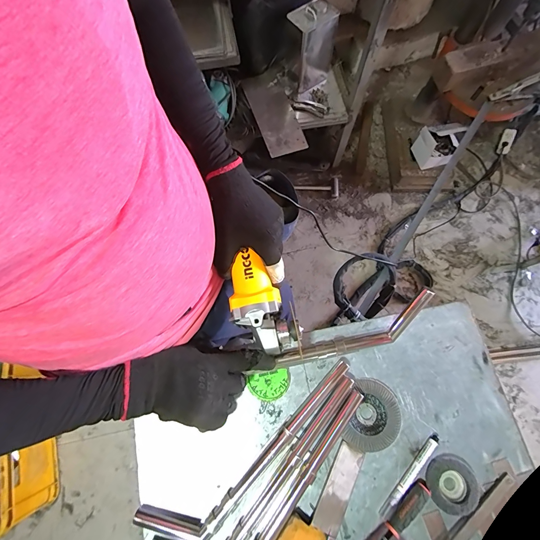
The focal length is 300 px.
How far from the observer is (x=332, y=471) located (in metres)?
0.422

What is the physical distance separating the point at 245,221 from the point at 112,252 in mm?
192

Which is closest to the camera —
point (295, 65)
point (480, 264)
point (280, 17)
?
point (280, 17)

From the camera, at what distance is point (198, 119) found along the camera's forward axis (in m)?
0.389

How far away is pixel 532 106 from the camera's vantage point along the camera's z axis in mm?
1448

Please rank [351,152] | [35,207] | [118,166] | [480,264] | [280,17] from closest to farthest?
[35,207] → [118,166] → [280,17] → [480,264] → [351,152]

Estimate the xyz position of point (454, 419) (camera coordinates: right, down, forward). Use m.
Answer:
(0.274, 0.222, 0.451)

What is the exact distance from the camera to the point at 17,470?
106.9 centimetres

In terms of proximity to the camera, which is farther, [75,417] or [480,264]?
[480,264]

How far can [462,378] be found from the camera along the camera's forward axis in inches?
18.34

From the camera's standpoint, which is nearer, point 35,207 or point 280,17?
point 35,207

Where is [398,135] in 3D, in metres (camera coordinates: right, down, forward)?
(0.645, -0.675, 1.531)

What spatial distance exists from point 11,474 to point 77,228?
1.325 metres

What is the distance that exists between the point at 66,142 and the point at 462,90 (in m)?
1.295

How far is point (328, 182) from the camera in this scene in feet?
5.076

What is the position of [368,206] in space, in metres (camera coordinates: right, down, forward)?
(0.498, -0.320, 1.532)

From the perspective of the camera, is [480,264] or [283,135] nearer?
[283,135]

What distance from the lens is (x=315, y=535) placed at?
0.400 m

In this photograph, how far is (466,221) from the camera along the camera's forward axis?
150.7cm

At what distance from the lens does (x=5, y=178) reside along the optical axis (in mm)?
170

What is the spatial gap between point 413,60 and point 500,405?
2.039m

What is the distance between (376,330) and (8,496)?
4.370ft

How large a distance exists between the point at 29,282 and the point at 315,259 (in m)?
1.288
